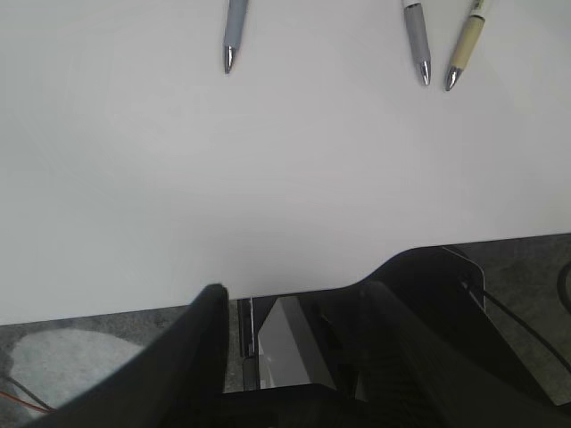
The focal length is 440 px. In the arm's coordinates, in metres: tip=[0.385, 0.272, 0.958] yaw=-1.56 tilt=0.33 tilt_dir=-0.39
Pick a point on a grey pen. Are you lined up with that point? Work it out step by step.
Grey pen: pixel (233, 33)
Going straight down, the gripper lands at: (254, 227)
Error right in the picture ≈ -0.015 m
Error up in the picture ≈ 0.130 m
Picture right, in the arm's axes = (cos(yaw), sin(yaw)) = (cos(-1.56), sin(-1.56)) = (0.011, -1.000)
Picture up, in the arm's axes = (-sin(yaw), cos(yaw)) = (1.000, 0.011)
Move = error right × picture right + error up × picture up = -0.015 × (0.011, -1.000) + 0.130 × (1.000, 0.011) = (0.130, 0.016) m
New position = tip + move = (0.385, 0.272) + (0.130, 0.016) = (0.515, 0.288) m
Length of the move = √(0.130² + 0.016²) = 0.131 m
Lined up (within 0.02 m)? 0.131 ≥ 0.02, so no
